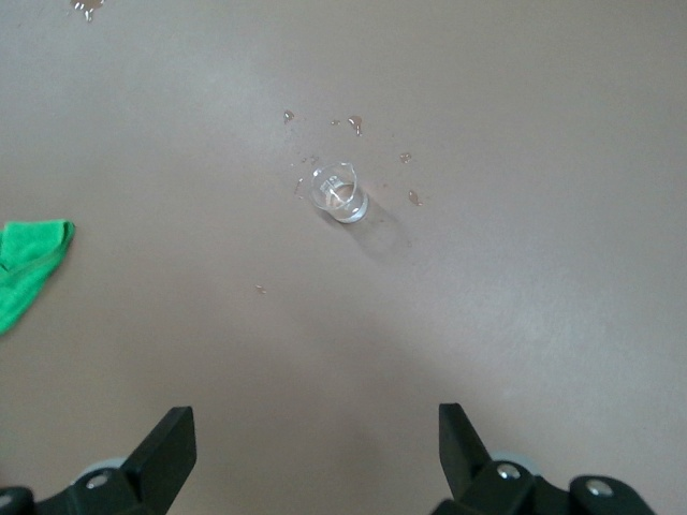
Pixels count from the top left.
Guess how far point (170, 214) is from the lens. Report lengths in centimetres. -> 53.4 centimetres
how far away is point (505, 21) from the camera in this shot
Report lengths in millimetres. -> 451 millimetres
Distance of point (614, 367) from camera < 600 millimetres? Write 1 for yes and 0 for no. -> 1
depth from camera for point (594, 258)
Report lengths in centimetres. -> 38.5 centimetres
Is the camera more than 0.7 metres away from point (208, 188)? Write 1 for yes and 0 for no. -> 0
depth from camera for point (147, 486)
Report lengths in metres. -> 0.114 metres
